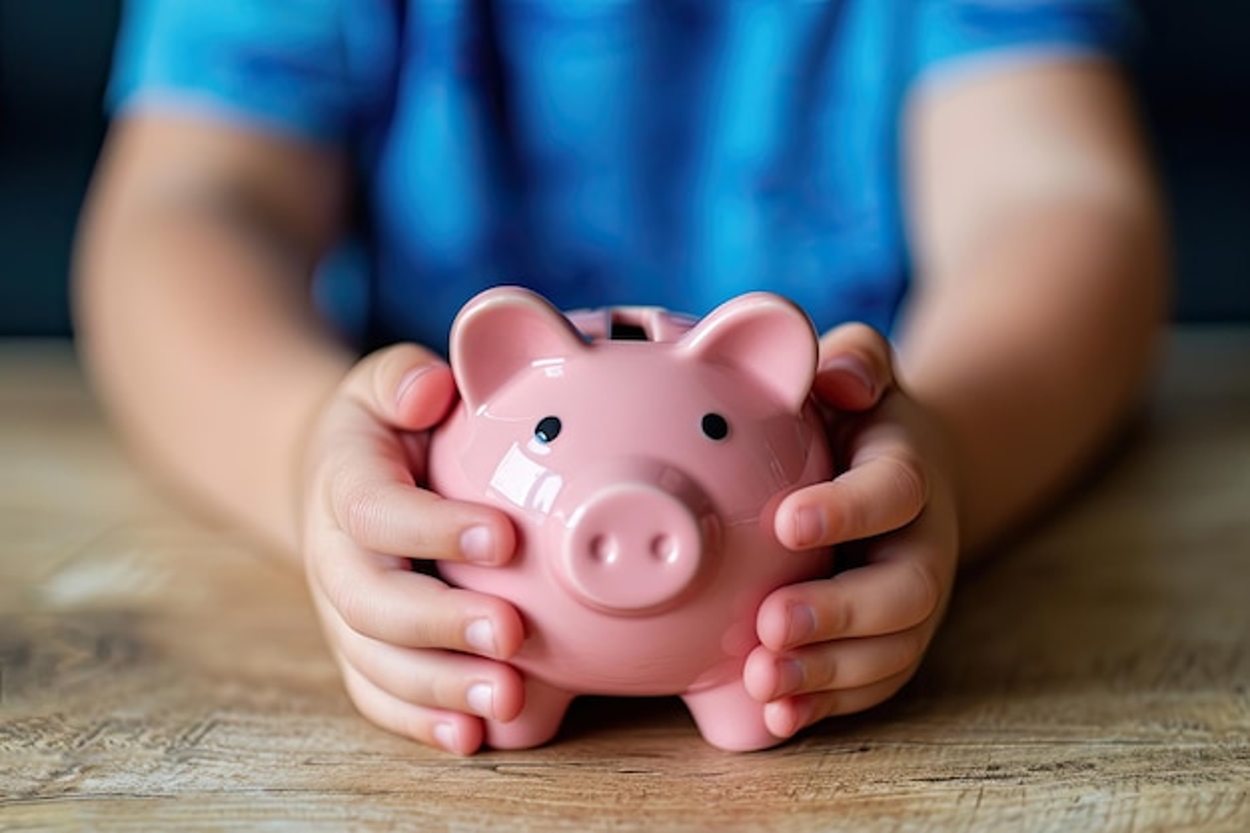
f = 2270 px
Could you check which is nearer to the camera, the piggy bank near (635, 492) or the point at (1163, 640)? The closer one is the piggy bank near (635, 492).
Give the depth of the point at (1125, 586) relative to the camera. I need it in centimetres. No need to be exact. It's 67 centimetres away.
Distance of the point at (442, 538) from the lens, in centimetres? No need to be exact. 51 centimetres, roughly.
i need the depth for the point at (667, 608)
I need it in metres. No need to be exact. Roughly 0.51 metres from the viewpoint.
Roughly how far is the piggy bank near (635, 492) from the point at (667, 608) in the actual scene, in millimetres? They're about 31 millimetres apart.
